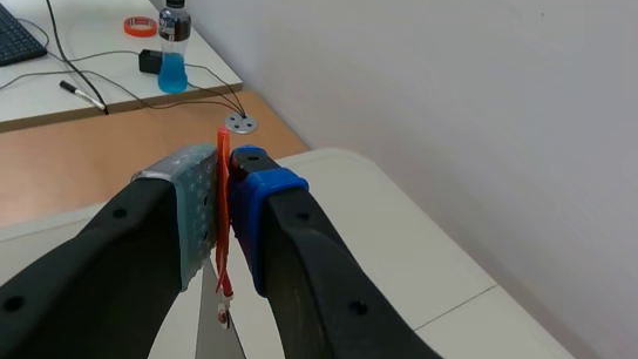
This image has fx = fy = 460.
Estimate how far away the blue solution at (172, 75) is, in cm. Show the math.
True size ~ 9.2 cm
Edges: (172, 53), (172, 93)
Apparent size = 93 - 53 = 40 px
Depth = focal length * true size / apparent size = 460 * 9.2 / 40 = 105.8 cm
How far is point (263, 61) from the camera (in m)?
1.08
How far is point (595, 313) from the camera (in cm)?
56.1
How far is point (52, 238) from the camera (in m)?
0.46
